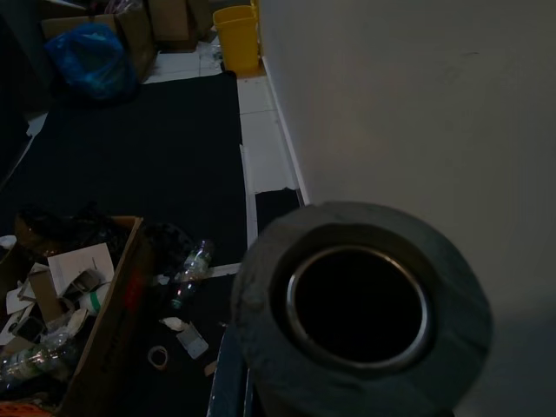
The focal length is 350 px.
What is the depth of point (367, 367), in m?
0.074
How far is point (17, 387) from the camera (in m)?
0.644
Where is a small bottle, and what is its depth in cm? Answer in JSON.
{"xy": [195, 265], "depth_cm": 95.4}
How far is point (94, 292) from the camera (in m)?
0.816
